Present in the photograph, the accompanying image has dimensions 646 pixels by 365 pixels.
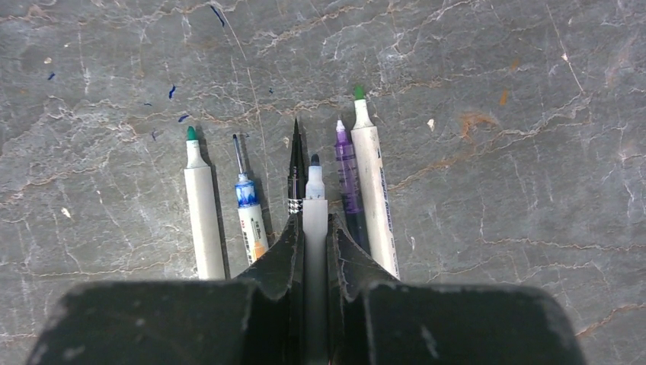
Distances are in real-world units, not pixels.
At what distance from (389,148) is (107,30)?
14.8 cm

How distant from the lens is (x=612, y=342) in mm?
180

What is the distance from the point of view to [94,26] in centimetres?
15.6

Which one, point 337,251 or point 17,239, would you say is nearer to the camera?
point 337,251

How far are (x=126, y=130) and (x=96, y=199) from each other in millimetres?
39

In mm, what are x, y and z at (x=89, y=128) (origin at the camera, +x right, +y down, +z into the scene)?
(-115, -28, 162)

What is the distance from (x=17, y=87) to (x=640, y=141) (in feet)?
1.020

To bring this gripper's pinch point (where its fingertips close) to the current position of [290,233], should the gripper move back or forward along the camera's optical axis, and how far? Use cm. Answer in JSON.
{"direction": "back", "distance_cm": 3.1}

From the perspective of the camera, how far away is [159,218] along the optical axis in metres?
0.168

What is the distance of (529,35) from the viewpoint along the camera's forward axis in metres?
0.159

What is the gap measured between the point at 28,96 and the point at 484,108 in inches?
8.83

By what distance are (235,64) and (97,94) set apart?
69 millimetres

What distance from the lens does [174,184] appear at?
166mm

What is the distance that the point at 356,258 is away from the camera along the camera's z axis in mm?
94

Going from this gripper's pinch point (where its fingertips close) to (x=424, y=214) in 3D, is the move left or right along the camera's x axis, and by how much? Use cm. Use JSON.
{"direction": "right", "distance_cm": 5.5}

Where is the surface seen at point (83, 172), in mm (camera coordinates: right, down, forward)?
(-120, -6, 164)

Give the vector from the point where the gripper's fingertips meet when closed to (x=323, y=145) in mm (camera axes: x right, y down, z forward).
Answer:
(3, -36, 15)

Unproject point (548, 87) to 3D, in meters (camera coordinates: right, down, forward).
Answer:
(0.113, -0.048, 0.162)

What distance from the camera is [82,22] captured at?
6.12 inches

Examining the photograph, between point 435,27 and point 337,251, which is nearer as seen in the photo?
point 337,251

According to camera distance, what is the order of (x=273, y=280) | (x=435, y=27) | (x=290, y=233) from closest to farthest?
1. (x=273, y=280)
2. (x=290, y=233)
3. (x=435, y=27)

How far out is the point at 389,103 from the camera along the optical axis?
6.38 inches

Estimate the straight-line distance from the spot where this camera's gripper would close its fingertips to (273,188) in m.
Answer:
0.032

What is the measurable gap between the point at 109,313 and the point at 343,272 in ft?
0.188

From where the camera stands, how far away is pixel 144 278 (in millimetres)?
173

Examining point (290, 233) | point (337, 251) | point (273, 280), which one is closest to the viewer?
point (273, 280)
